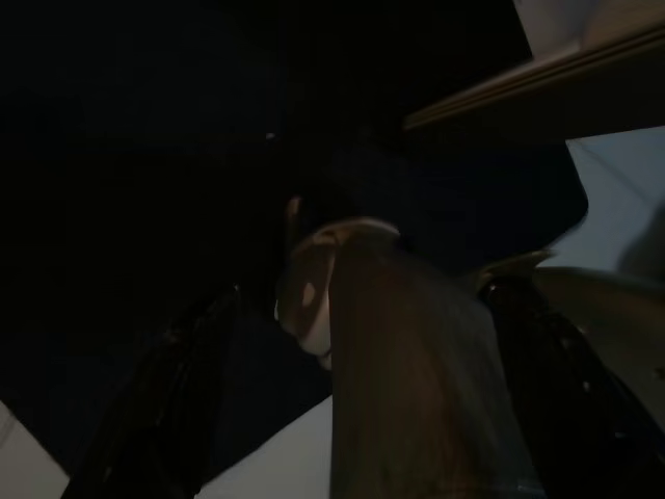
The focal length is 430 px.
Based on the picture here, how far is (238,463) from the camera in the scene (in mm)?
620

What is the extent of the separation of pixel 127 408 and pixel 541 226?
0.830 metres

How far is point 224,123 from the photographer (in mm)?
576

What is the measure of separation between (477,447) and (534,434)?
0.015 meters

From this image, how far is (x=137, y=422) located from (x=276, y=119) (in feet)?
1.878

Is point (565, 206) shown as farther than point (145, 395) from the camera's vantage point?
Yes

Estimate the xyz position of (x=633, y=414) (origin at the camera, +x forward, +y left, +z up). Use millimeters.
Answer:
(66, -46, -26)

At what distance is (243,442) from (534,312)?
61.7 centimetres

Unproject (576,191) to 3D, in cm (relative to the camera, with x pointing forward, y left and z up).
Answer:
(80.7, -45.6, 10.9)

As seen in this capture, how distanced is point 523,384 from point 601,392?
18 millimetres

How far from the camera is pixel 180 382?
7.4cm

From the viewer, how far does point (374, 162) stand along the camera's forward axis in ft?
2.118

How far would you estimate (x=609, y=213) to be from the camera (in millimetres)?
836

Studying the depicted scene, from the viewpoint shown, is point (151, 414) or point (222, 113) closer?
point (151, 414)

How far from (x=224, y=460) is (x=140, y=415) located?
2.061 feet

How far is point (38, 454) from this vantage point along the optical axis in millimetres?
592

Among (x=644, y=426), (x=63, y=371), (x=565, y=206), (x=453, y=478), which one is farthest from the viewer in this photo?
(x=565, y=206)

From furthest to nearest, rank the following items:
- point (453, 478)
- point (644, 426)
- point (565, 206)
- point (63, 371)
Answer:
1. point (565, 206)
2. point (63, 371)
3. point (453, 478)
4. point (644, 426)

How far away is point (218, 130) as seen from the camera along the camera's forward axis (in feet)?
1.886

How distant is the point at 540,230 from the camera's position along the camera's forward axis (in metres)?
0.784

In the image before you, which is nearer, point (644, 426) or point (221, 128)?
point (644, 426)

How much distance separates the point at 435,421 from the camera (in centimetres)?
10.1

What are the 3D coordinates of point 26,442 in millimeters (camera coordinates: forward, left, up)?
(587, 437, -271)
